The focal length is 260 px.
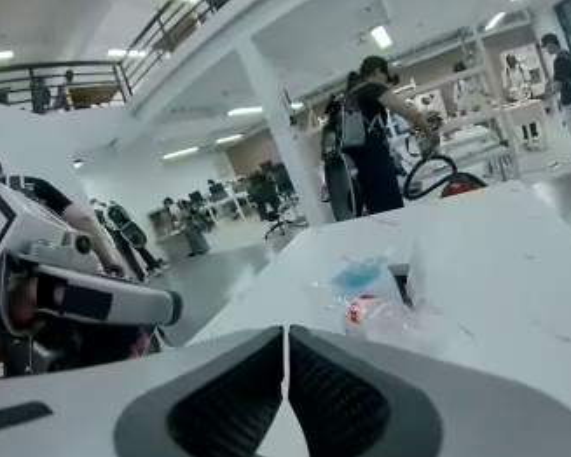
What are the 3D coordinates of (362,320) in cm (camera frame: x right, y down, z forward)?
(9.2, 11.2, 30.9)

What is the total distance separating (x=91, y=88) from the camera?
11.021 ft

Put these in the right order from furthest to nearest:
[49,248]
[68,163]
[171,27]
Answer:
[171,27], [68,163], [49,248]

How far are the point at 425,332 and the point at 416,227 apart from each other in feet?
1.131

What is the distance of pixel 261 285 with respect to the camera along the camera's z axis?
661 mm

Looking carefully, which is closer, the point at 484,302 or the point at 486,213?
the point at 484,302

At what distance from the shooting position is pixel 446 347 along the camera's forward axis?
0.910 feet

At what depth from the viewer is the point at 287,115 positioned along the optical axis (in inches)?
101.92

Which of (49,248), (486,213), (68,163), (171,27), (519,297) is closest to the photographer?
(49,248)

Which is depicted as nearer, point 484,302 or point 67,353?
point 67,353

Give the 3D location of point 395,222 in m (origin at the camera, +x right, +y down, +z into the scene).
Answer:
(0.296, -0.013, 0.682)

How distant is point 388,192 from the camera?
4.766ft

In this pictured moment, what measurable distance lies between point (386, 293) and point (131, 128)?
450.2 cm

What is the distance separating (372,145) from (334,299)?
1159 mm

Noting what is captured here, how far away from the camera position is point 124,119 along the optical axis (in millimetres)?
3575

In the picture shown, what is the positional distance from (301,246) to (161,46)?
4.158m

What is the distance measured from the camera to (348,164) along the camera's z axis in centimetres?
142.7

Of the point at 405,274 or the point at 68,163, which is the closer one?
the point at 405,274

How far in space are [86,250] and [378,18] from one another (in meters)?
4.533

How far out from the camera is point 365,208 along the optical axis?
1546 millimetres

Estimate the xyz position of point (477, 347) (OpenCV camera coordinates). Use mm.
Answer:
(218, 142, 253)

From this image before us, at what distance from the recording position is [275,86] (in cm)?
253.9

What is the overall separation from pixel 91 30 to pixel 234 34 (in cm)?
402.5
